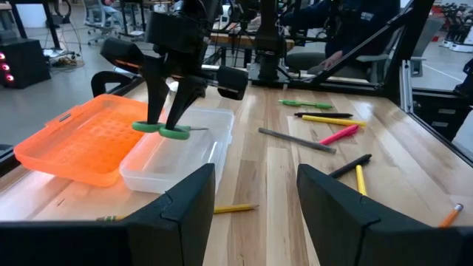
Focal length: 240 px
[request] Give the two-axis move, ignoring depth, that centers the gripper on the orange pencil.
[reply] Move the gripper 10.6 inches right and 5.8 inches down.
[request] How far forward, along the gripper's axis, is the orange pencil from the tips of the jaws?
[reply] About 6.3 inches, forward only.
